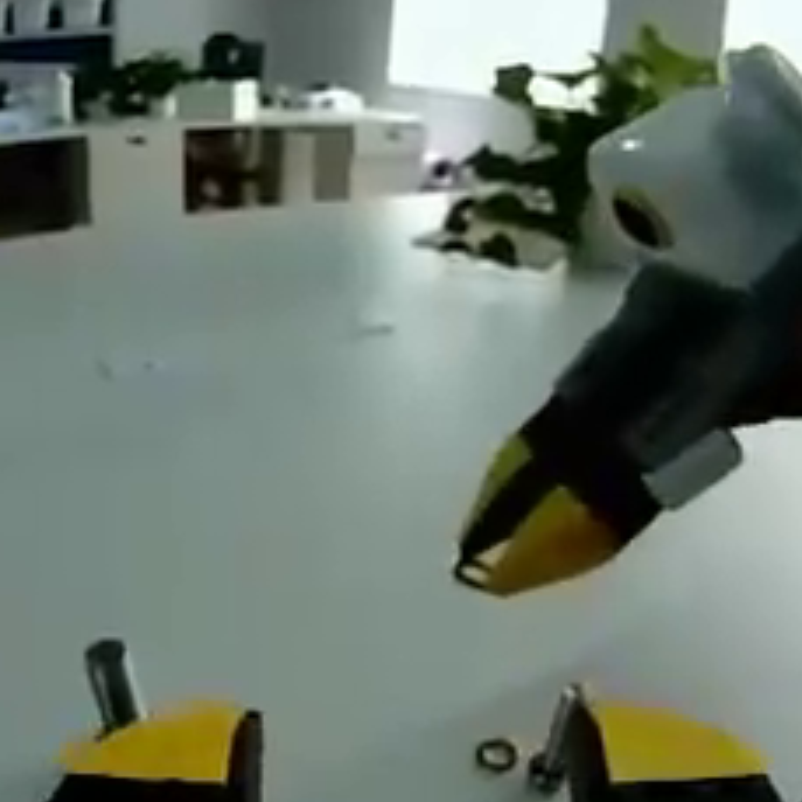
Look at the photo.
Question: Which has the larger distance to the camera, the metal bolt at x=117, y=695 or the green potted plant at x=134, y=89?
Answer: the green potted plant

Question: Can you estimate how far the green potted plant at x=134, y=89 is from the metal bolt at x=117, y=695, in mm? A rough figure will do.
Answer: 3487 millimetres

